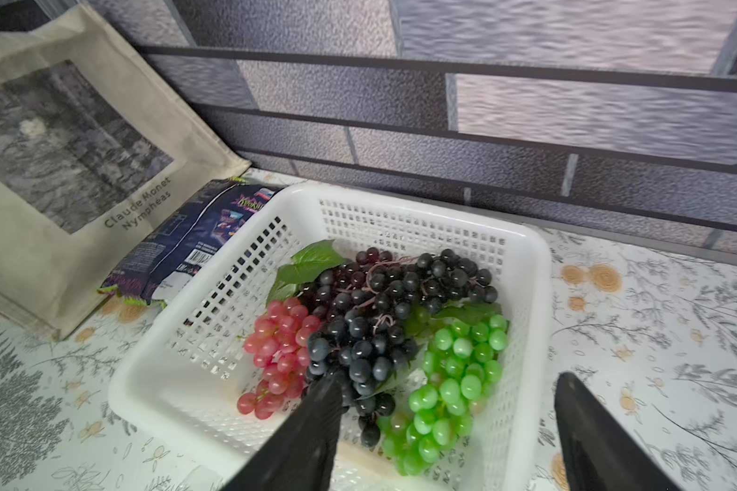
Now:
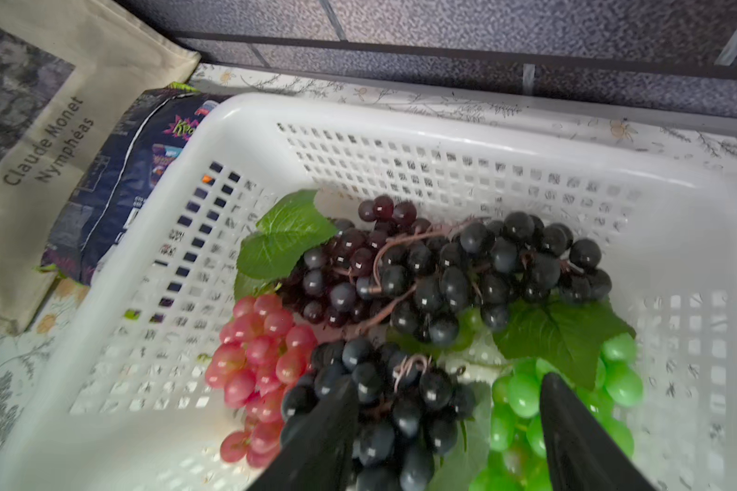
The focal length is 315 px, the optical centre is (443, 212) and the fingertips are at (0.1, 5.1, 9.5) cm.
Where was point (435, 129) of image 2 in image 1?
[410, 206]
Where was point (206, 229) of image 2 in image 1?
[256, 261]
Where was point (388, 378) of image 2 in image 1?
[370, 327]
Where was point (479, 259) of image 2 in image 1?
[426, 274]
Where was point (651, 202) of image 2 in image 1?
[510, 245]
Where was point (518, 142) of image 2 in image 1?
[451, 214]
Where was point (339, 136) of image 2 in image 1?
[355, 208]
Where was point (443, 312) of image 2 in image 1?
[404, 299]
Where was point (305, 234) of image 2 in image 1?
[324, 262]
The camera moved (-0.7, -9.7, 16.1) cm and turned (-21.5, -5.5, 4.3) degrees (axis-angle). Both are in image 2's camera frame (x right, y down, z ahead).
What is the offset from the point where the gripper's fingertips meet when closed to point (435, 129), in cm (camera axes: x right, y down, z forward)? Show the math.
Same point in image 1: (410, 206)
Lens distortion: small, but non-square pixels can throw off triangulation
Estimated depth ≈ 19.2 cm
Right of the camera ≈ -0.5 cm
Down from the camera ≈ -4.7 cm
Offset = (right, down, depth) − fingertips = (-0.5, -4.7, 19.2) − (0.1, 5.1, 9.5) = (-0.6, -9.8, 9.7) cm
Between the fingers? no
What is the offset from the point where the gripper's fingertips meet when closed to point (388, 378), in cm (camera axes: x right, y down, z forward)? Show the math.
Same point in image 1: (370, 327)
Lens distortion: small
Corrected for the turn = (370, 327) rotated by (21.5, 5.5, -4.3) degrees = (409, 207)
Shift in y = 207 − 378 = -171 px
Pixels from centre = 207 − 212 = -5 px
Depth = (focal length × move down − pixels from centre × move ahead) / shift = (315 × (-9.7) − (-5) × 16.1) / (-171) = (-3055.5 − (-80.5)) / (-171) = -2975 / (-171) = 17.4 cm
Right of the camera ≈ -3.1 cm
Down from the camera ≈ 8.6 cm
Offset = (right, down, depth) − fingertips = (-3.1, 8.6, 17.4) − (0.1, 5.1, 9.5) = (-3.2, 3.5, 7.9) cm
Between the fingers? no
